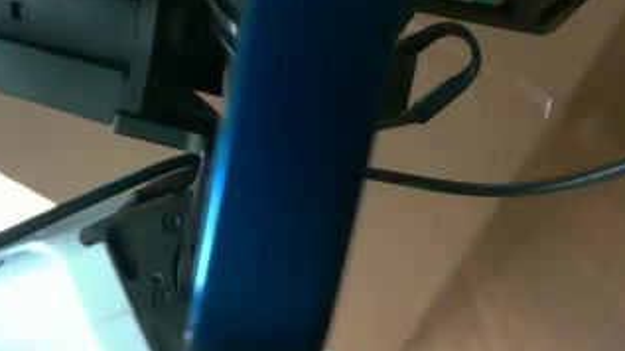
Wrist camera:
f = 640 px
When pixel (x=618, y=50) and pixel (x=602, y=196) are compared by distance to the camera, the closer is pixel (x=602, y=196).
In this image, the depth of pixel (x=539, y=111) is roughly 75 centimeters.
The straight-line distance between pixel (x=539, y=111) and pixel (x=614, y=249) is 26 centimeters.
The image puts pixel (x=20, y=184) at a depth of 79 centimeters.
